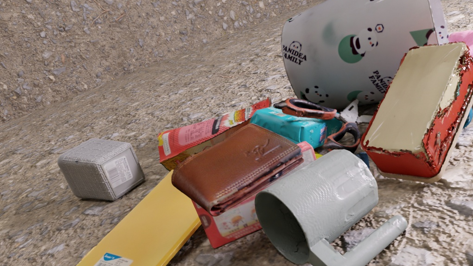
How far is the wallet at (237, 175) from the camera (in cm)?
46.3
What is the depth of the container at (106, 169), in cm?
76.1
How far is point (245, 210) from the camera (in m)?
0.492
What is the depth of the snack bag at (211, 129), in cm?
73.8
